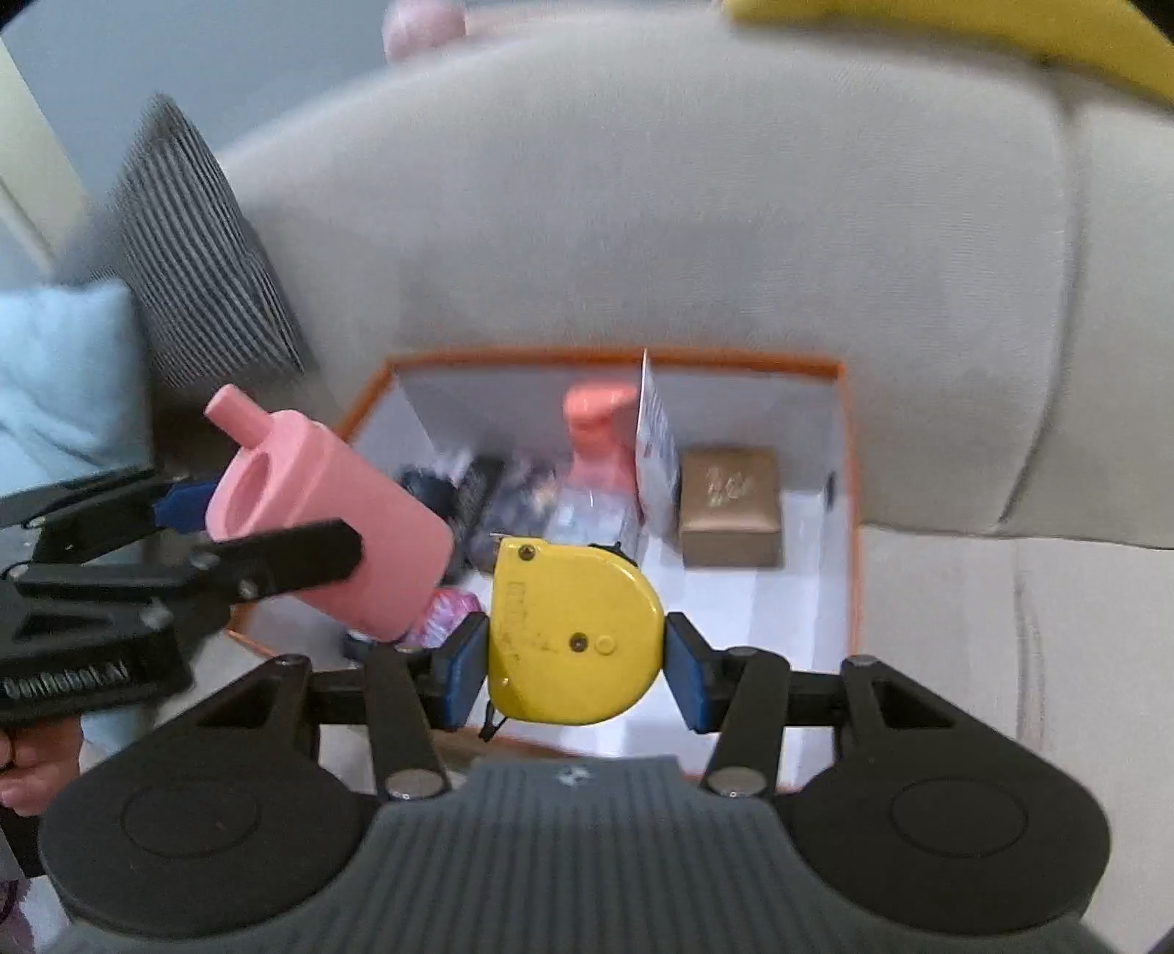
Determine the physical width of the brown box. I need it in cm. Digits only. 6.1
How far do you reckon the beige sofa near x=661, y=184 is from the striped cushion near x=199, y=257, in cm? Digits only. 31.6
What is the distance between the camera and the white card, in cm? Digits only. 29.6
Estimate, in the real 3D scene, the distance from the brown box near x=728, y=507 to the yellow tape measure near x=573, y=632. I need it in cm. Digits only. 21.4
How long would a straight line from the white card near x=655, y=434 to the pink-capped bottle near x=599, y=456 be, in cm? Digits only. 4.3
